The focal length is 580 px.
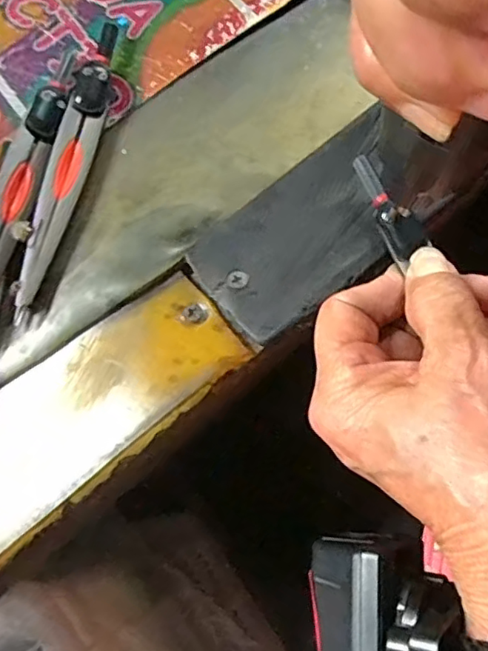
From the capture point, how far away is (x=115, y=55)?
26.6 centimetres

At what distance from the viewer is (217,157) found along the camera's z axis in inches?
9.59

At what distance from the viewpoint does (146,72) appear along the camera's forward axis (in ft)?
0.857

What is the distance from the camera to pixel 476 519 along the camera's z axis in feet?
0.460

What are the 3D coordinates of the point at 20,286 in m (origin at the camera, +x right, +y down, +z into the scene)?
(-0.081, -0.014, 0.230)

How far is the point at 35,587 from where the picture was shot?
0.334 metres

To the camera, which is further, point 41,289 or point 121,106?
point 121,106

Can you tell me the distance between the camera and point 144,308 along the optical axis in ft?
0.756

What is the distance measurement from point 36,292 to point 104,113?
0.267ft

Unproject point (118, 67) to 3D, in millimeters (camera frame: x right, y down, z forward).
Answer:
(-52, -113, 266)

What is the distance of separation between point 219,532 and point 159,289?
285 mm

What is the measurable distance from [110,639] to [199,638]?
0.254ft

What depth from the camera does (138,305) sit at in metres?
0.231

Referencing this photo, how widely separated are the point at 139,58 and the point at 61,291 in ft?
0.364

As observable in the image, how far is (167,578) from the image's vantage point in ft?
1.368

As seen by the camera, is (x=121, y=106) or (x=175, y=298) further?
(x=121, y=106)

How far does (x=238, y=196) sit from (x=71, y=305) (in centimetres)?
7.7

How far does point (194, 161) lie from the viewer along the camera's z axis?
24.5cm

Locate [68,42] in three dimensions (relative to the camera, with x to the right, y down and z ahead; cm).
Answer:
(-7.5, -12.5, 27.1)

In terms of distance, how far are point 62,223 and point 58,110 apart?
0.158 ft
